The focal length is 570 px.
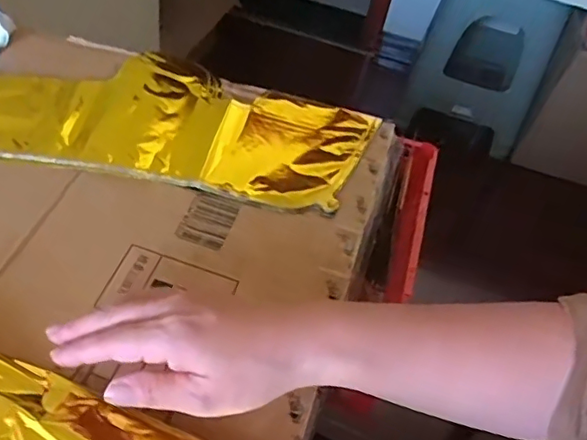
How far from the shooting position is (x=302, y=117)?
23.44 inches

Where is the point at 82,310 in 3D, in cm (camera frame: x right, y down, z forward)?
(-15.0, 6.4, 39.0)

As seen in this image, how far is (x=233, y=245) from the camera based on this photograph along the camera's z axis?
46.3 centimetres

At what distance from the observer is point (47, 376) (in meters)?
0.348

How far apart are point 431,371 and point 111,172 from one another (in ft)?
1.021

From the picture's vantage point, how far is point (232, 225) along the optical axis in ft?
1.558

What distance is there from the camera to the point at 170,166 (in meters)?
0.497

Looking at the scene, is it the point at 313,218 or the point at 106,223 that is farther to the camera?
the point at 313,218

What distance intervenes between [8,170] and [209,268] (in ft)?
0.650

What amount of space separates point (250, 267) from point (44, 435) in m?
0.197

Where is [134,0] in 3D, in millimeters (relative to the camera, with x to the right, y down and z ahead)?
(-394, -534, 1433)

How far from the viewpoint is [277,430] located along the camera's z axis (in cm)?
36.4

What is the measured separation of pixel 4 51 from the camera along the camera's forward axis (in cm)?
60.4

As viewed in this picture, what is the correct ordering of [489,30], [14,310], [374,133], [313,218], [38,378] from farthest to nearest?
[489,30], [374,133], [313,218], [14,310], [38,378]

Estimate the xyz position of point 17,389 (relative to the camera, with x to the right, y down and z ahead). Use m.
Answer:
(-0.170, 0.104, 0.331)

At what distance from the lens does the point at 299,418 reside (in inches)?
14.69

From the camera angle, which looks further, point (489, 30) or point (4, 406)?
point (489, 30)

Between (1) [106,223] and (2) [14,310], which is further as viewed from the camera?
(1) [106,223]

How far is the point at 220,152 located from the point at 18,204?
0.590 ft

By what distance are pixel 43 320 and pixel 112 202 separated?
0.122 m

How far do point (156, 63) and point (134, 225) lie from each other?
24.3 centimetres

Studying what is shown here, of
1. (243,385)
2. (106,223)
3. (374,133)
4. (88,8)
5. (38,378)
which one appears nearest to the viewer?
(243,385)

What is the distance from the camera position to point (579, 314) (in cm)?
35.6
